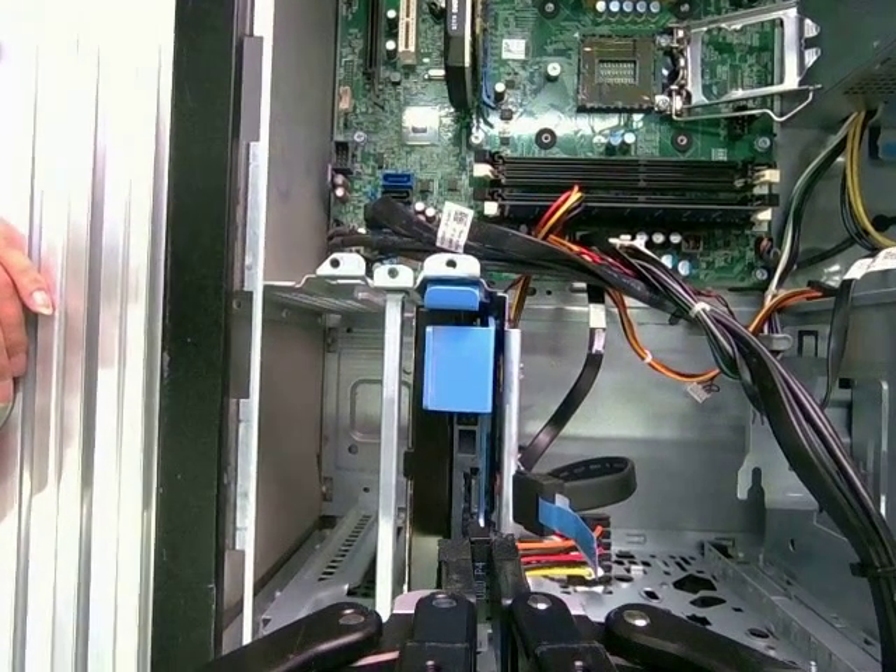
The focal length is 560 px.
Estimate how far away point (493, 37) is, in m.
0.312
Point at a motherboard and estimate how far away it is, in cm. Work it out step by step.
Position in the image: (486, 105)
Endpoints: (333, 144), (774, 144)
Apparent size = 774 - 333 = 441 px
Actual size ≈ 24.2 cm
Distance from the camera = focal length * actual size / apparent size = 560 * 24.2 / 441 = 30.7 cm
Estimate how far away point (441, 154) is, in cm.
31.2
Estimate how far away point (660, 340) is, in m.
0.318
